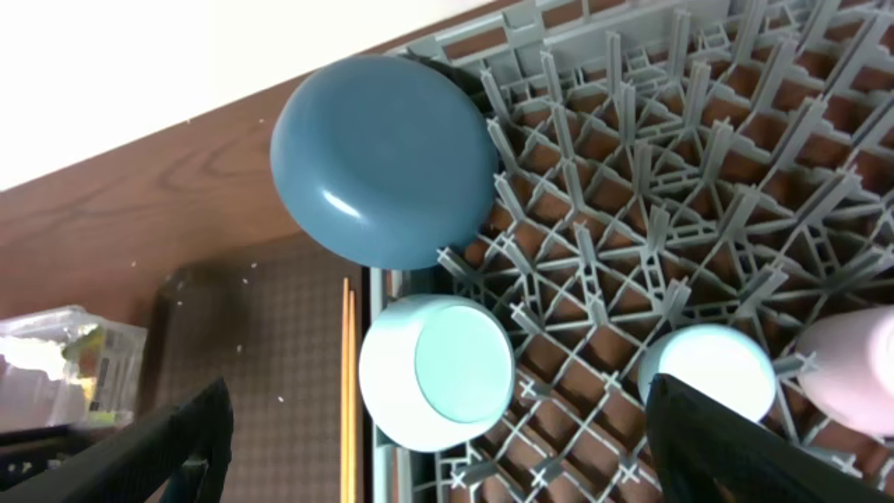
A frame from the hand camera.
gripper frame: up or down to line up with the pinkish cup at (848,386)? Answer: Move down.
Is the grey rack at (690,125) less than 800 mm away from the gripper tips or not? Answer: yep
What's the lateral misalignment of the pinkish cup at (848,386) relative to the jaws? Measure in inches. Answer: Close to 8.7 in to the right.
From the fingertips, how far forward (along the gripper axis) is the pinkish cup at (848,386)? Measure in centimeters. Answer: About 12.3 cm along the axis.
